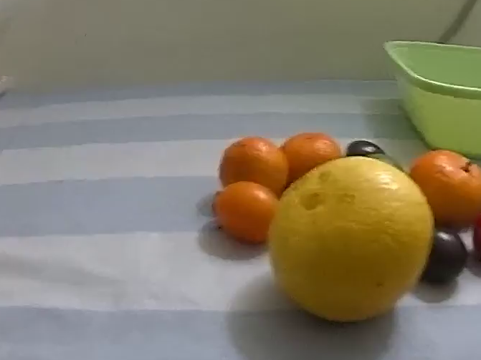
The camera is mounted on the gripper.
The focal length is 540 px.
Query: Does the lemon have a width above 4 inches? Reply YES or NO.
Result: NO
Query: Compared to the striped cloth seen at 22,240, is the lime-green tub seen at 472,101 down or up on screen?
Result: up
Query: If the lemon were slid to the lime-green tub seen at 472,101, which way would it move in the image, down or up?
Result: up
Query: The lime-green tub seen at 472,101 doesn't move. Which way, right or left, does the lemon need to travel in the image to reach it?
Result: right
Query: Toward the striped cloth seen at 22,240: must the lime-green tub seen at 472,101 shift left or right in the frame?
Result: left
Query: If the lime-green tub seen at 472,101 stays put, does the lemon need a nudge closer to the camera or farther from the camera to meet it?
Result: farther
